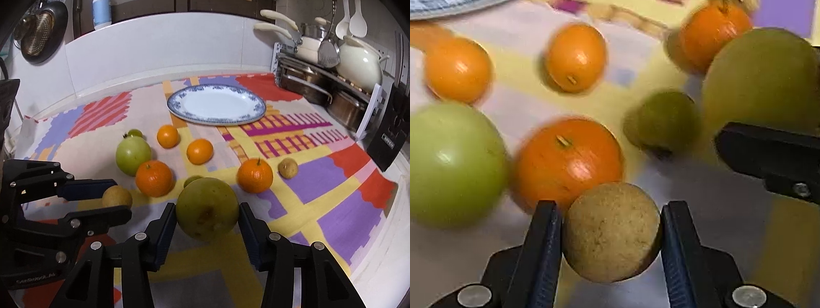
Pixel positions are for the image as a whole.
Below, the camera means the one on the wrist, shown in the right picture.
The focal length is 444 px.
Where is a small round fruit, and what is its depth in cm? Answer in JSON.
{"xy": [610, 243], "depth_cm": 10.7}
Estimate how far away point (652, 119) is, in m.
0.19
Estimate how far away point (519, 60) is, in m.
0.24
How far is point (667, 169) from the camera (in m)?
0.19
